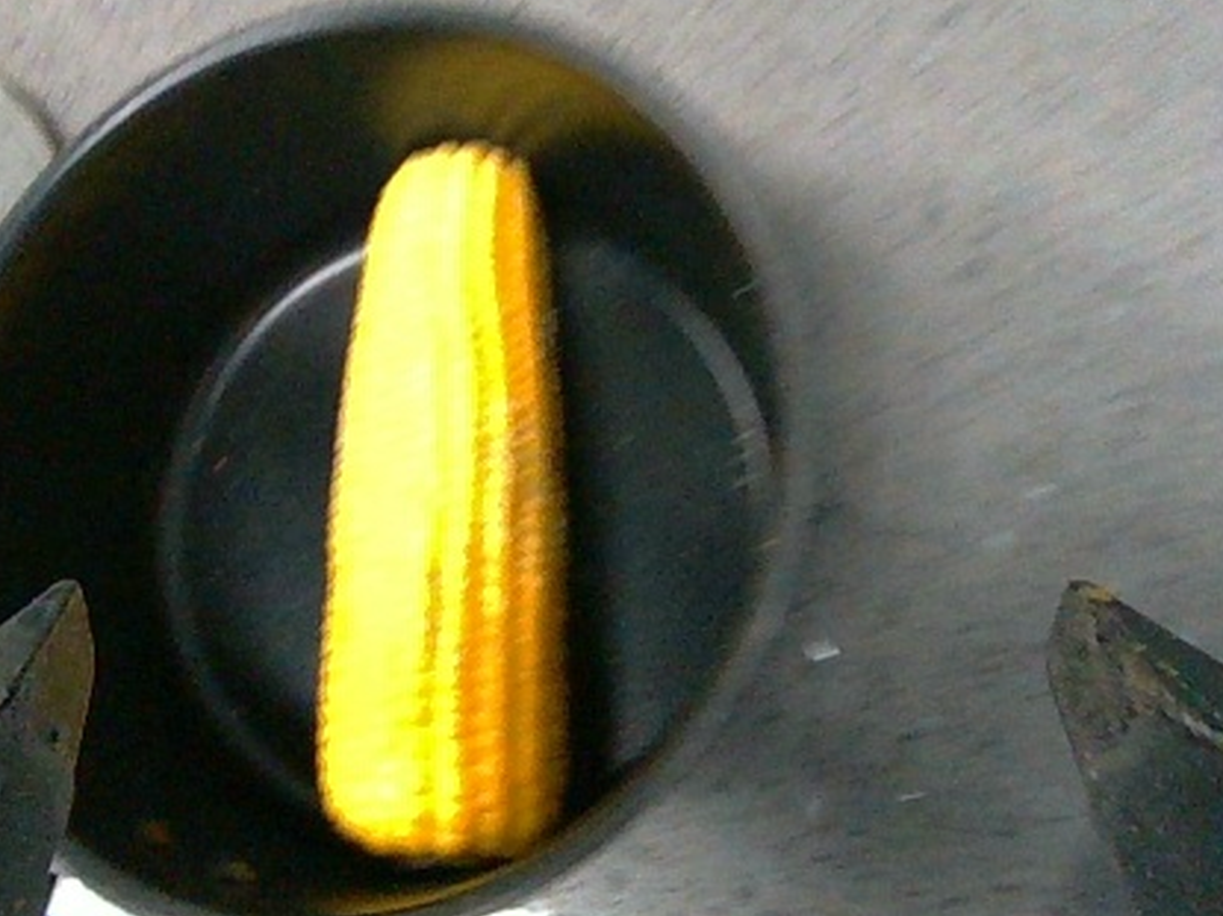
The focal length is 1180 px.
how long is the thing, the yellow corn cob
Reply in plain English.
Maybe 0.144 metres.
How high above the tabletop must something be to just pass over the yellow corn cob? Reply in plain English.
Its top is 0.053 metres up.
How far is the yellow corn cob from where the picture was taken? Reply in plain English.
Depth: 0.219 metres.
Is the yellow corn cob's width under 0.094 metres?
yes
